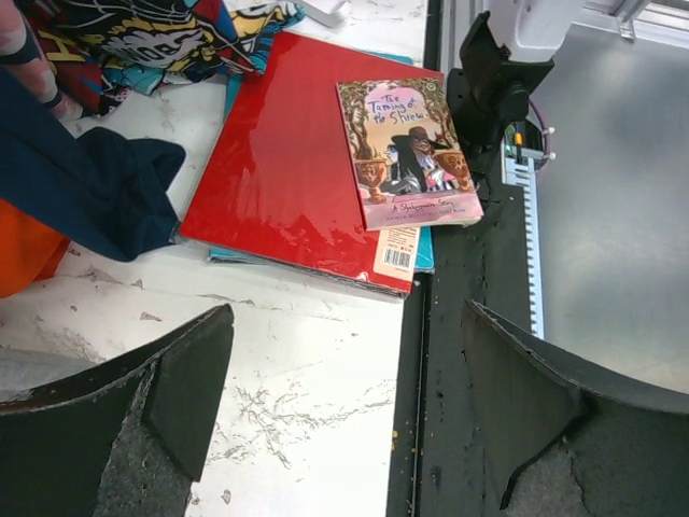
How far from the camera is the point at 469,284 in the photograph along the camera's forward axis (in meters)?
0.461

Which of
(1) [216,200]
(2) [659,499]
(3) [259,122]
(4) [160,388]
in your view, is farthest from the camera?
(3) [259,122]

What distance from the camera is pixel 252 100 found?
0.479 m

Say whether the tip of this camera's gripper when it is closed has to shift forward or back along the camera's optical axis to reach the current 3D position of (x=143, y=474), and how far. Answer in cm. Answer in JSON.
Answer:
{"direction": "back", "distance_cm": 6.4}

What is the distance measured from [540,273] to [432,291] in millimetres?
134

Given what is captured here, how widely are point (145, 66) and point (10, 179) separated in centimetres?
29.8

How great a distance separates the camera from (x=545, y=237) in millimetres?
499

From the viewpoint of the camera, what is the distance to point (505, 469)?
0.350ft

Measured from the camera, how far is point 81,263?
410mm

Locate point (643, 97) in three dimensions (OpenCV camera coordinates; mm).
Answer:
(432, -240, 616)

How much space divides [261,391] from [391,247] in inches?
7.48

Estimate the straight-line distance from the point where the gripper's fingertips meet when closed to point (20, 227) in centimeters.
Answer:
26.3

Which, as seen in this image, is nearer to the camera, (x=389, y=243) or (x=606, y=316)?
(x=389, y=243)

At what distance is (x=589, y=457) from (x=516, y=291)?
16.58 inches

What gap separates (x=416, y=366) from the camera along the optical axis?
0.432 meters

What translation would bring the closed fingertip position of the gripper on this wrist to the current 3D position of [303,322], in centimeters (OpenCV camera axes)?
(-4.6, 4.4, 27.2)

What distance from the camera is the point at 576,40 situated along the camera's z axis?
2.097 feet

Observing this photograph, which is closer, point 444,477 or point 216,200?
point 444,477

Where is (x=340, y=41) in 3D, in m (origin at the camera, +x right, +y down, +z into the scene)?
(-0.013, -0.294, 0.563)

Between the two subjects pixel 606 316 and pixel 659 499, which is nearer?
pixel 659 499

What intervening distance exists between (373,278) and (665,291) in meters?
0.361

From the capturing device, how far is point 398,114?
0.497 meters

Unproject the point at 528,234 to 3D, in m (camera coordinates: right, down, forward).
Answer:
(0.209, -0.030, 0.495)

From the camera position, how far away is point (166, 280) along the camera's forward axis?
416mm

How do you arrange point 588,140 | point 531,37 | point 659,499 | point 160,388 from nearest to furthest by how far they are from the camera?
point 659,499, point 160,388, point 531,37, point 588,140

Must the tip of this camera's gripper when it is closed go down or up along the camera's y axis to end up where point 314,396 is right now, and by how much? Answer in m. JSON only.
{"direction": "down", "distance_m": 0.110}

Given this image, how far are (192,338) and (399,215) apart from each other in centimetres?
35.3
